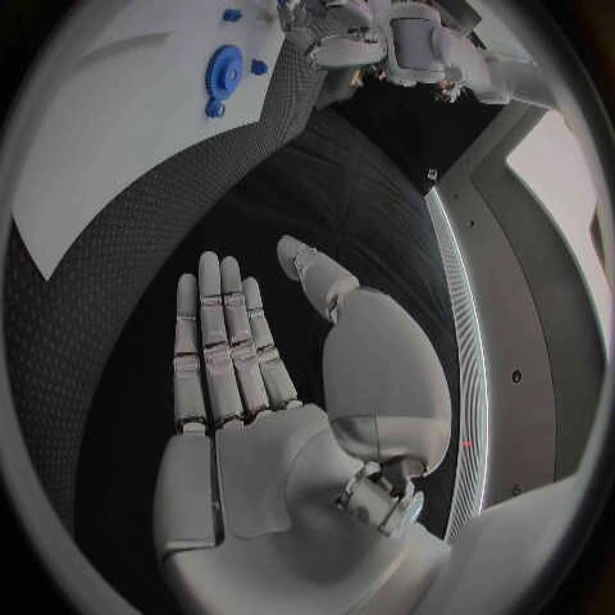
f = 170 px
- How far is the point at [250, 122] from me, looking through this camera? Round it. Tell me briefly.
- Approximately 25 cm.
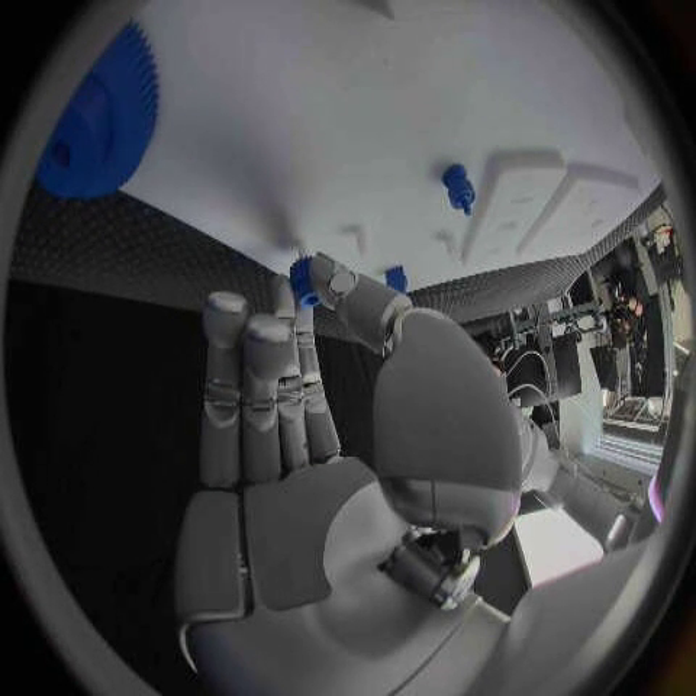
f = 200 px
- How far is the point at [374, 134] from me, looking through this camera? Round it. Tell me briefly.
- Approximately 6 cm.
